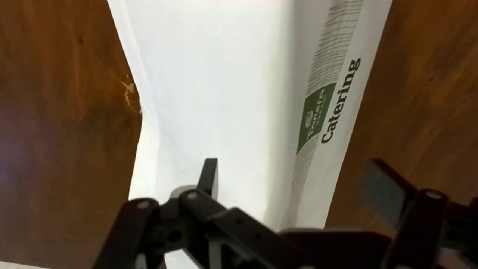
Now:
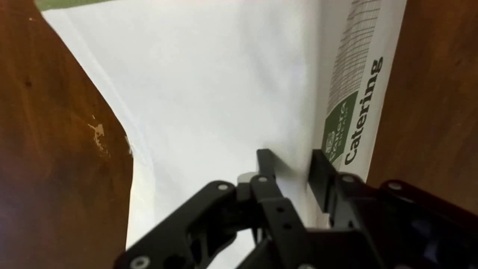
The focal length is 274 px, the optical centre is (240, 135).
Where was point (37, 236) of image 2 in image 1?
[62, 171]
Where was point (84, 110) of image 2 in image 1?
[121, 69]
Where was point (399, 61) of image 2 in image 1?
[381, 69]
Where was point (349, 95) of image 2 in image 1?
[328, 85]
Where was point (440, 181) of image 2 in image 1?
[406, 177]
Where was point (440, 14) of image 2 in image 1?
[418, 35]
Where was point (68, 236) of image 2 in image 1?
[87, 175]
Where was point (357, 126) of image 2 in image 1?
[335, 112]
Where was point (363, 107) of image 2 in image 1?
[341, 97]
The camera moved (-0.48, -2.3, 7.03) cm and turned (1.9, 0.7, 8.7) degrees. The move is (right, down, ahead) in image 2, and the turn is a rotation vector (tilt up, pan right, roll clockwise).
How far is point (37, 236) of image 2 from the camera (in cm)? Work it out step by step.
Match in image 1: (62, 171)
Lens distortion: small
Without the rotation = (62, 171) rotated by (-1.9, -0.7, -8.7) degrees = (64, 208)
Disparity in y = 208 − 236 = -28 px
Pixels from centre = 208 − 135 = 73 px
Depth = (focal length × move down − pixels from centre × move ahead) / disparity = (274 × (-2.3) − 73 × 7.03) / (-28) = (-630.2 − 513.19) / (-28) = -1143.39 / (-28) = 40.8 cm
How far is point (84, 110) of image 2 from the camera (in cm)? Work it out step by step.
Match in image 1: (121, 69)
Lens distortion: small
Without the rotation = (121, 69) rotated by (-1.9, -0.7, -8.7) degrees = (110, 97)
Disparity in x = 110 − 84 = 26 px
Pixels from centre = 110 − 240 = -130 px
Depth = (focal length × move right − pixels from centre × move ahead) / disparity = (274 × (-0.48) − (-130) × 7.03) / 26 = (-131.52 − (-913.9)) / 26 = 782.38 / 26 = 30.1 cm
